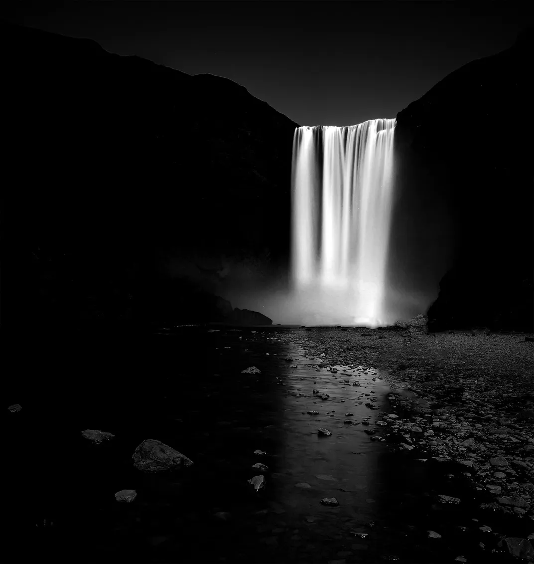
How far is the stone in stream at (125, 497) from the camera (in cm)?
471.1
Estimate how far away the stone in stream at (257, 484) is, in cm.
510.5
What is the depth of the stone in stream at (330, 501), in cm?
469.5
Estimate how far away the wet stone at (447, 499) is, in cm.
462.9
